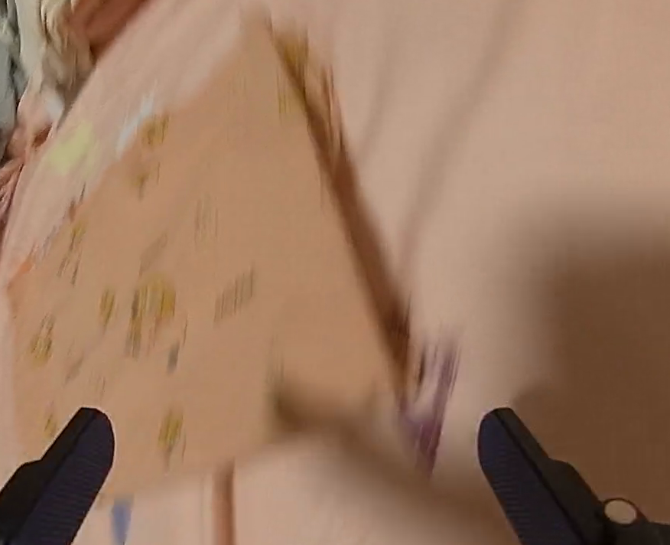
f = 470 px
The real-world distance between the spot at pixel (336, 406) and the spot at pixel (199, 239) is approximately 12 centimeters.
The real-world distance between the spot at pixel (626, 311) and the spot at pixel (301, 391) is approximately 12 centimeters.
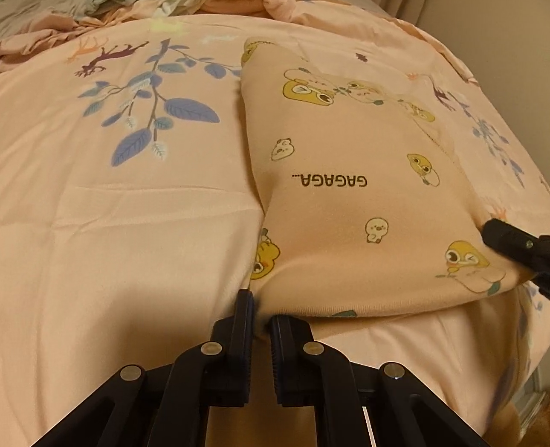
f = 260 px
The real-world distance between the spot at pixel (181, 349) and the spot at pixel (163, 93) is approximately 22 centimeters.
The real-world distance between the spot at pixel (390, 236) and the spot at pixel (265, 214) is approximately 6 centimeters.
